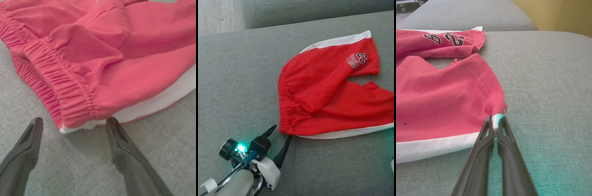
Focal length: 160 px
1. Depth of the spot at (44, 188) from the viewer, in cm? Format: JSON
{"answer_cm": 8.7}
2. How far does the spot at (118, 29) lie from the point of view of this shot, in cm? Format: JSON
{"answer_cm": 16.7}
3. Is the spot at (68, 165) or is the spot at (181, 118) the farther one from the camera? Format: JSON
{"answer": "spot at (181, 118)"}
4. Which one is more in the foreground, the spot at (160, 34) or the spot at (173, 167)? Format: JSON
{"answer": "spot at (173, 167)"}
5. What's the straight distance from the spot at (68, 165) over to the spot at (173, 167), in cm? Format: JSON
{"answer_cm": 6.8}
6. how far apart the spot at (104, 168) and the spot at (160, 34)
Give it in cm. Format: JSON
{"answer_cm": 15.9}
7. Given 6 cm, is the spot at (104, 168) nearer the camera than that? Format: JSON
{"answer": false}
